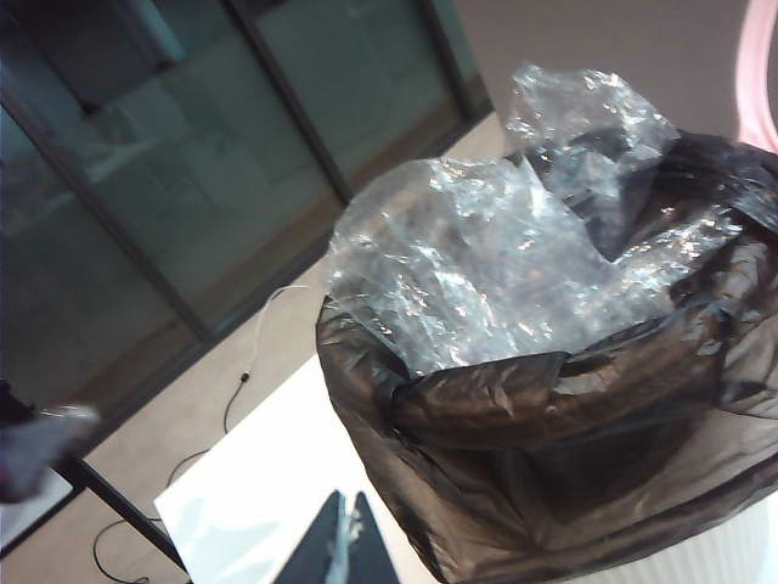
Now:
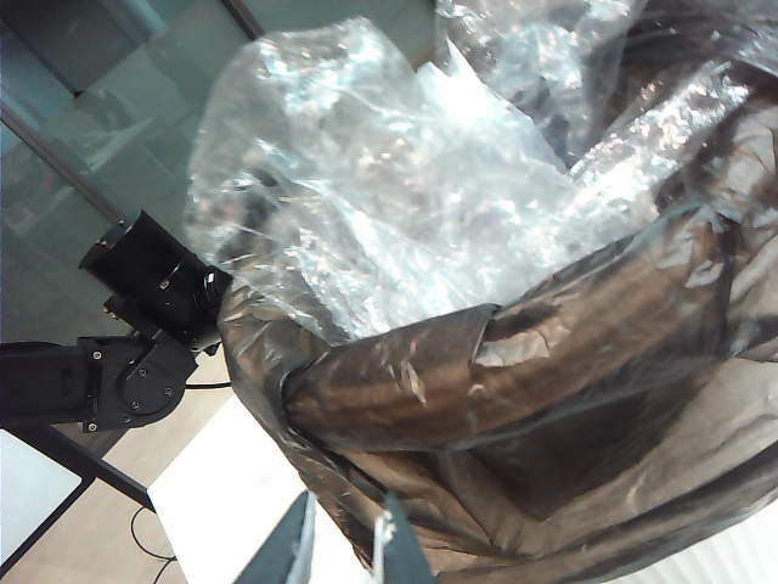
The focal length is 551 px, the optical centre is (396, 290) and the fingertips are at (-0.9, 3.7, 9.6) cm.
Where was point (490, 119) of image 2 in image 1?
[553, 218]
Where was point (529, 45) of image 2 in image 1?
[578, 163]
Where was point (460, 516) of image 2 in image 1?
[509, 512]
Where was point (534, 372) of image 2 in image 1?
[592, 401]
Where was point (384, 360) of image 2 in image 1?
[481, 383]
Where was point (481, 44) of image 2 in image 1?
[539, 154]
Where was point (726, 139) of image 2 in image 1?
[726, 259]
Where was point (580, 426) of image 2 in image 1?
[608, 450]
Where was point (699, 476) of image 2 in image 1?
[691, 493]
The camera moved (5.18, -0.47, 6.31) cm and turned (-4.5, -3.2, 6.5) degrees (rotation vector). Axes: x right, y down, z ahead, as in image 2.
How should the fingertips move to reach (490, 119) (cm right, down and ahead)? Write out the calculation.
Same point in image 1: (553, 218)
Lens distortion: small
Corrected for the turn = (553, 218) rotated by (4.5, 3.2, -6.5) degrees = (577, 152)
Parallax in x = 577 - 490 = 87 px
Pixels from centre = 577 - 396 = 181 px
Depth = (focal length * move right - pixels from centre * move ahead) / parallax = (551 * 5.18 - 181 * 6.31) / 87 = (2854.18 - 1142.11) / 87 = 1712.07 / 87 = 19.7 cm
Right of the camera = (x - centre x) * depth / focal length = (490 - 396) * 19.7 / 551 = 3.4 cm
Down from the camera = (y - centre y) * depth / focal length = (119 - 290) * 19.7 / 551 = -6.1 cm
Offset = (right, down, depth) - fingertips = (3.4, -6.1, 19.7) - (-0.9, 3.7, 9.6) = (4.3, -9.8, 10.1) cm
Between the fingers? no
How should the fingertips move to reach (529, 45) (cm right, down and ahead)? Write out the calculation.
Same point in image 1: (578, 163)
Lens distortion: small
Corrected for the turn = (578, 163) rotated by (4.5, 3.2, -6.5) degrees = (599, 91)
Parallax in x = 599 - 529 = 70 px
Pixels from centre = 599 - 396 = 203 px
Depth = (focal length * move right - pixels from centre * move ahead) / parallax = (551 * 5.18 - 203 * 6.31) / 70 = (2854.18 - 1280.93) / 70 = 1573.25 / 70 = 22.5 cm
Right of the camera = (x - centre x) * depth / focal length = (529 - 396) * 22.5 / 551 = 5.4 cm
Down from the camera = (y - centre y) * depth / focal length = (45 - 290) * 22.5 / 551 = -10.0 cm
Offset = (right, down, depth) - fingertips = (5.4, -10.0, 22.5) - (-0.9, 3.7, 9.6) = (6.3, -13.7, 12.9) cm
Between the fingers? no
